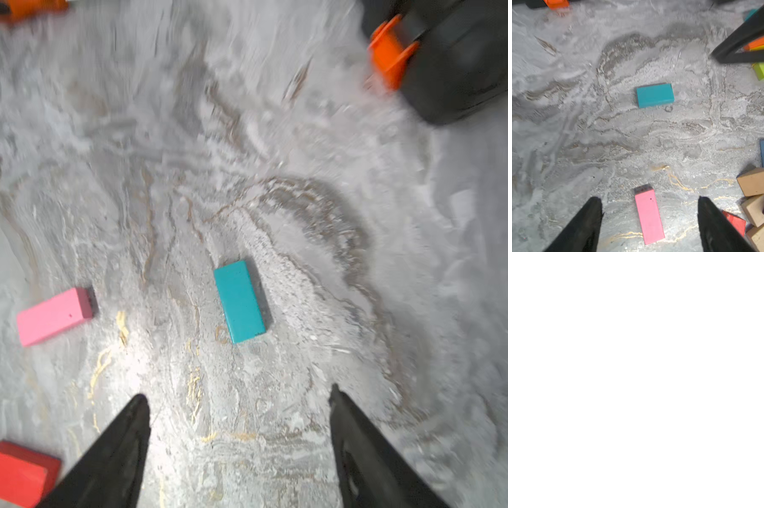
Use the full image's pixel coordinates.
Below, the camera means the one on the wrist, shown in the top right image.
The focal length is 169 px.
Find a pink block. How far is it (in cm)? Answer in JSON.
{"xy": [648, 219], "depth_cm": 23.5}
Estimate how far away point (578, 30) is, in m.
0.32
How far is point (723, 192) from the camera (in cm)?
26.3
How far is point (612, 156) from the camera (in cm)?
26.6
